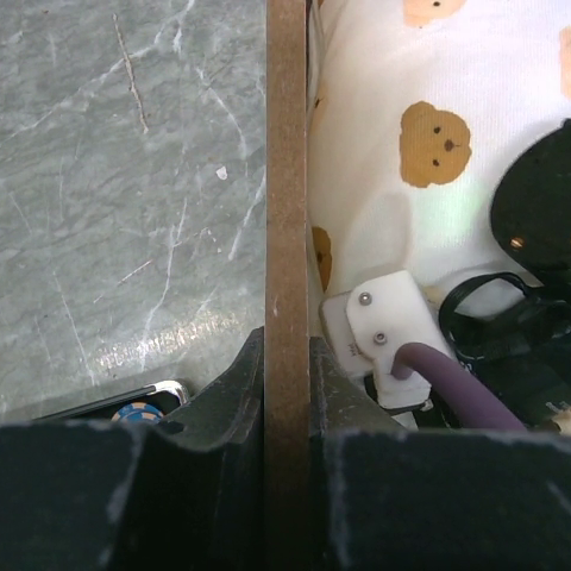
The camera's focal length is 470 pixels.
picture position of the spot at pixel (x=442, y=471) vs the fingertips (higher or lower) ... lower
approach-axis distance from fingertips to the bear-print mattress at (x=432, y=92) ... 11.5 centimetres
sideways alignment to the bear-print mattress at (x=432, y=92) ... 5.6 centimetres right
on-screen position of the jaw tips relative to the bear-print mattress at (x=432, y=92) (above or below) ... below
